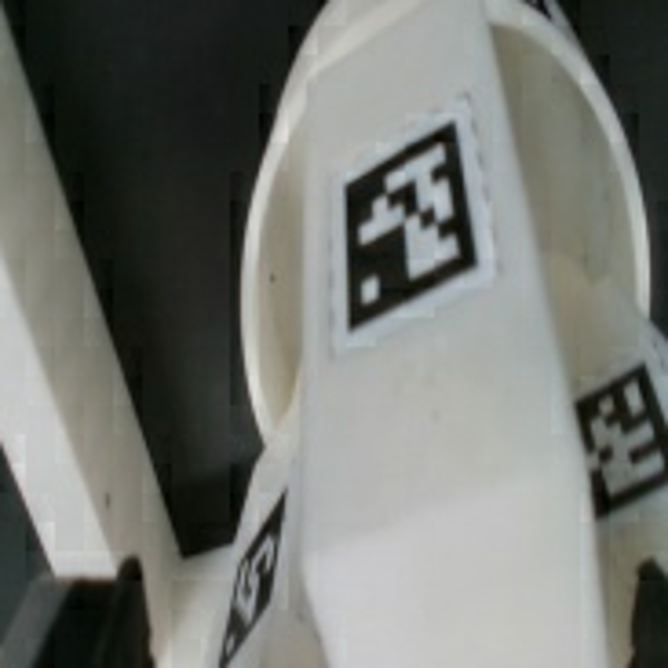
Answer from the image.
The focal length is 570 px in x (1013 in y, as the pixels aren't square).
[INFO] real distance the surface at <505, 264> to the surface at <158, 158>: 119 mm.
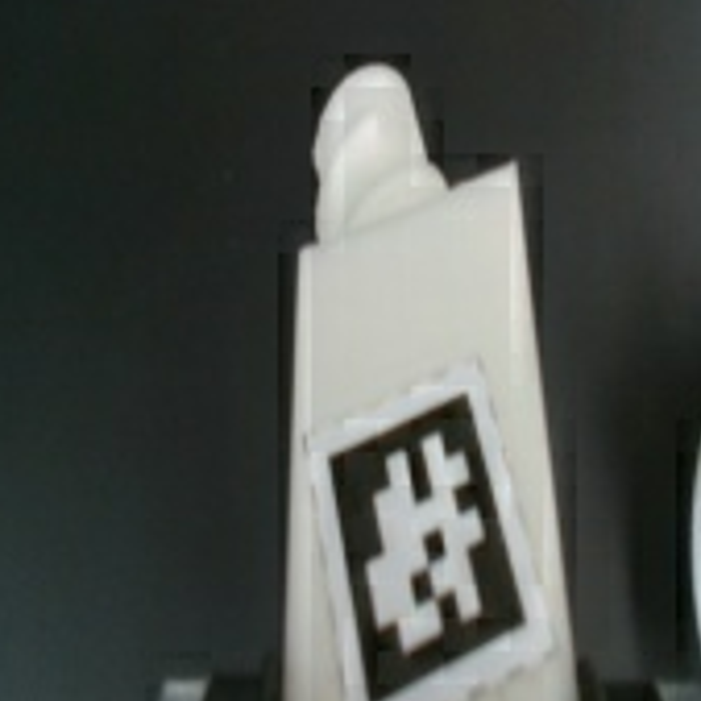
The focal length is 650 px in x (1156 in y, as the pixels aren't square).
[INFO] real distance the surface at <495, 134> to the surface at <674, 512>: 87 mm.
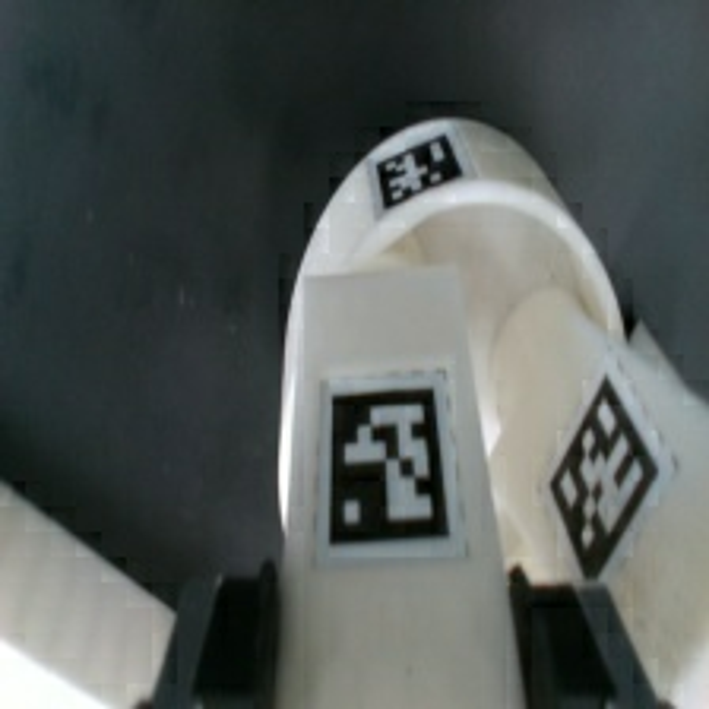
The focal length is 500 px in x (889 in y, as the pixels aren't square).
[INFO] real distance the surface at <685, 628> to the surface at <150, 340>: 140 mm.
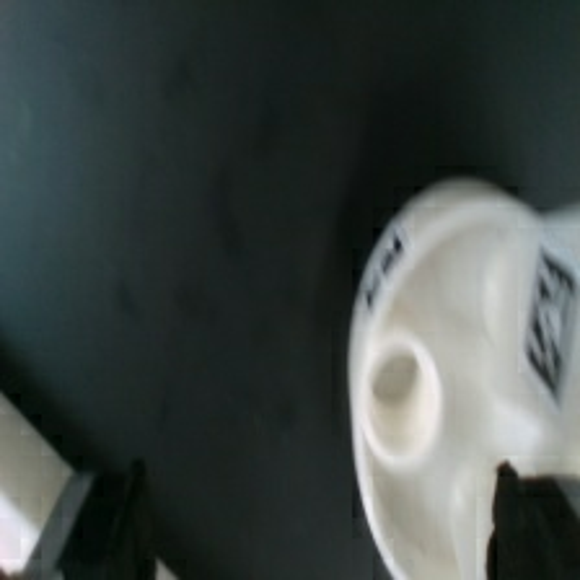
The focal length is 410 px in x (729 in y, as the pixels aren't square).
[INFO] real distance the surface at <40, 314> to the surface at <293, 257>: 126 mm.
